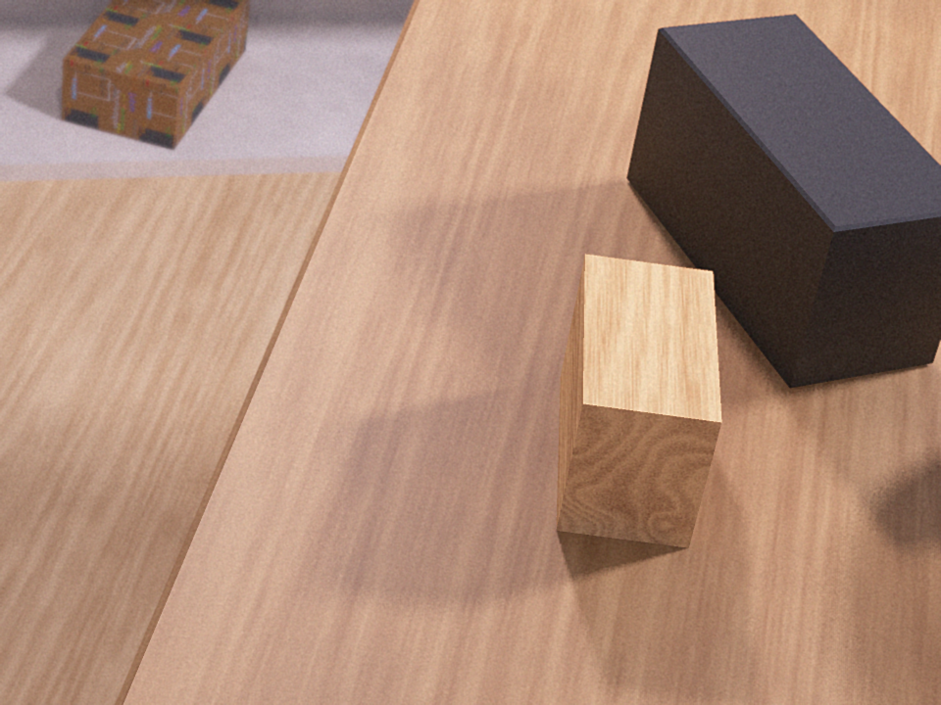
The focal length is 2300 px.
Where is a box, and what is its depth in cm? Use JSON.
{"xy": [793, 197], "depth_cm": 51.0}
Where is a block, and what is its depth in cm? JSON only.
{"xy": [638, 401], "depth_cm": 45.8}
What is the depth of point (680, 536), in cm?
47.5
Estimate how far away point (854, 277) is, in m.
0.509
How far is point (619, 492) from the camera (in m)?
0.469
